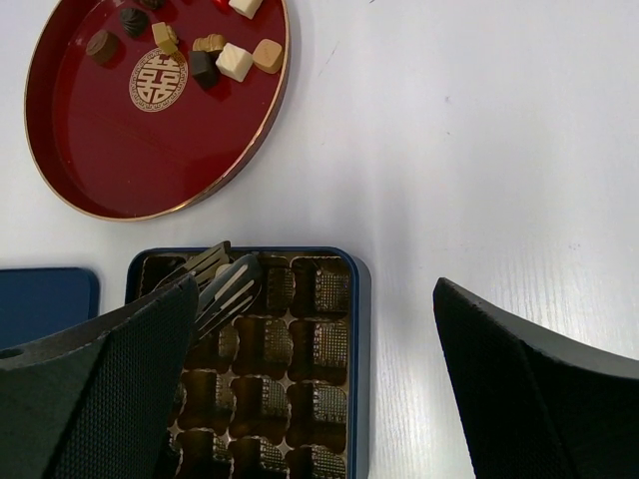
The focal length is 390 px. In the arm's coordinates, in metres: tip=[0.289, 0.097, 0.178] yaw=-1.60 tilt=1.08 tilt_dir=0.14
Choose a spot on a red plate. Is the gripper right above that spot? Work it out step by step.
Red plate: at (91, 150)
Going straight down, the gripper lands at: (382, 298)
Offset right in the picture ≈ -0.299 m
Offset up in the picture ≈ 0.154 m
Picture right, in the arm's axes = (cos(yaw), sin(yaw)) = (cos(-1.60), sin(-1.60)) = (-0.029, -1.000)
Picture up, in the arm's axes = (-sin(yaw), cos(yaw)) = (1.000, -0.029)
Move = offset right * picture right + offset up * picture up = -0.299 * (-0.029, -1.000) + 0.154 * (1.000, -0.029) = (0.163, 0.295) m
New position = tip + move = (0.289, 0.097) + (0.163, 0.295) = (0.452, 0.392) m
Length of the move = sqrt(0.163^2 + 0.295^2) = 0.337 m
Lined up (within 0.02 m)? 0.337 >= 0.02, so no
